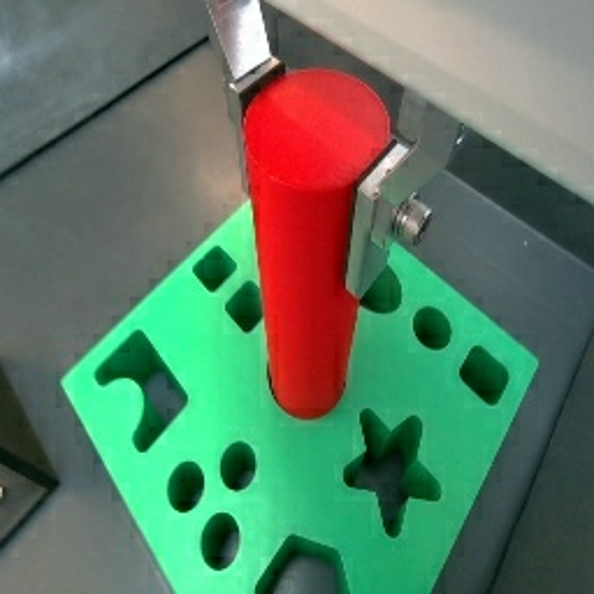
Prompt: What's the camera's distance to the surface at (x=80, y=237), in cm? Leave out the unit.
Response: 36.7

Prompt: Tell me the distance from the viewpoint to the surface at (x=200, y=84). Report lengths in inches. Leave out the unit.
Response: 18.8

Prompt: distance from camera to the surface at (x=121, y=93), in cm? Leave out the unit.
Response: 47.0

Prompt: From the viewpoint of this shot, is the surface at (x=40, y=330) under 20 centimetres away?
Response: no

